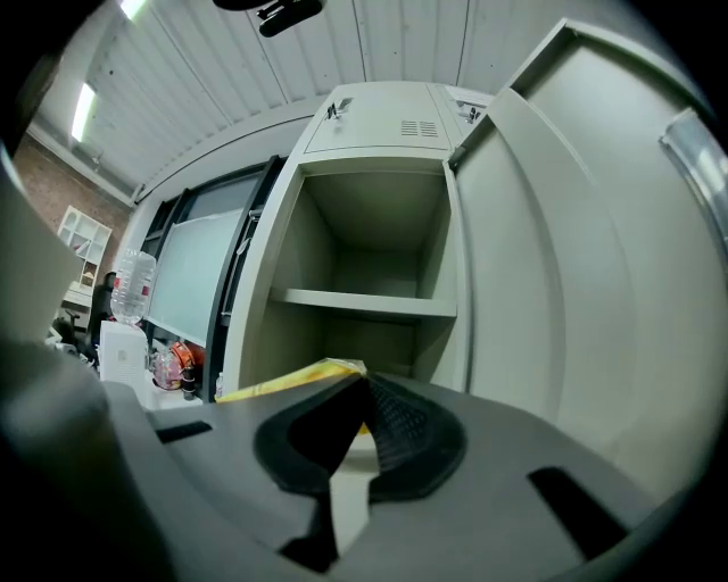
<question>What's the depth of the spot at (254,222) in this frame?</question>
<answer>Roughly 114 centimeters.</answer>
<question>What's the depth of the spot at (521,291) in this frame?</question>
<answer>Roughly 11 centimeters.</answer>
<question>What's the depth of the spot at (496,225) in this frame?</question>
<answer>Roughly 14 centimeters.</answer>
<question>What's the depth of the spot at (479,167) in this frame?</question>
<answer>Roughly 16 centimeters.</answer>
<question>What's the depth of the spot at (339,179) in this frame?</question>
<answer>Roughly 31 centimeters.</answer>
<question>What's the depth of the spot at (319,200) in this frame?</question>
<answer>Roughly 38 centimeters.</answer>
